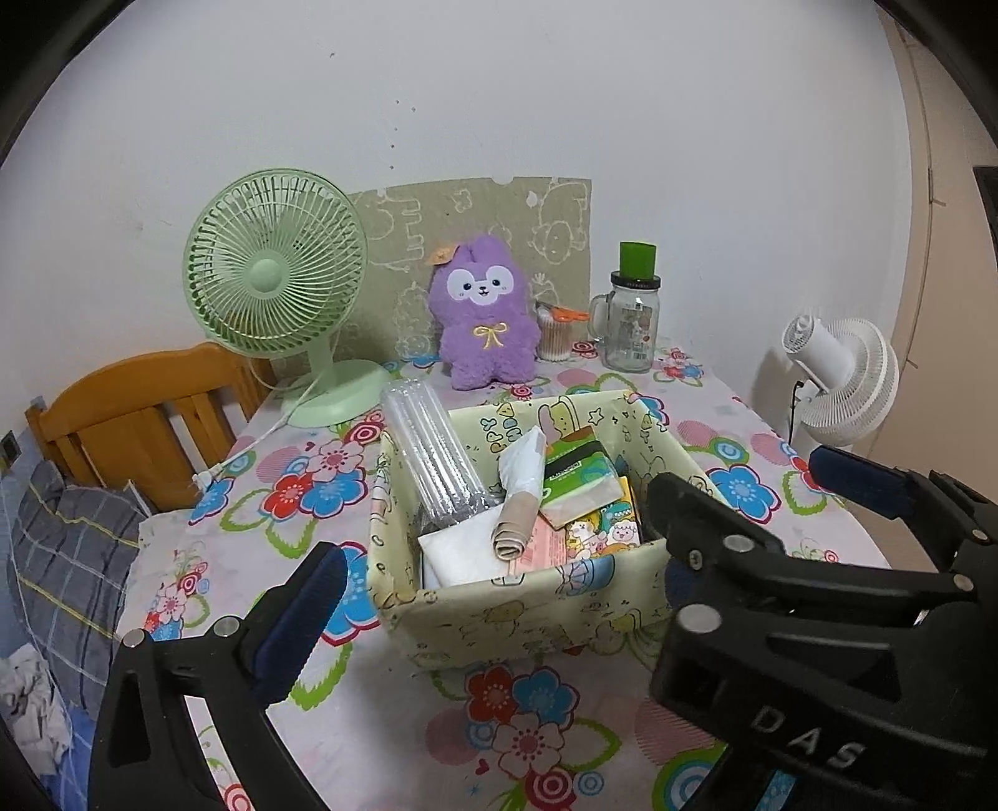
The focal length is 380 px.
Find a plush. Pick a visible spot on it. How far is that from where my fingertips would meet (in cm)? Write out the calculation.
Where the fingertips would meet: pixel (502, 536), depth: about 13.1 cm
Plush: pixel (479, 294), depth: about 48.2 cm
Forward = object depth - fingertip depth = 48.2 - 13.1 = 35.1 cm
Right of the fingertips: about -3.1 cm
Down from the fingertips: about -22.2 cm
Total distance = sqrt(forward^2 + right^2 + down^2) = sqrt(35.1^2 + (-3.1)^2 + (-22.2)^2) = 41.6 cm
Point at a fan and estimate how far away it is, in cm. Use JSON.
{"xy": [275, 257], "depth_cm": 29.9}
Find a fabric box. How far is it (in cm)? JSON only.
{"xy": [549, 609], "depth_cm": 17.5}
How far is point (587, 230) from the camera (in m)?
0.540
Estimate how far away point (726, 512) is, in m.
0.083
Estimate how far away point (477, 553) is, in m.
0.223
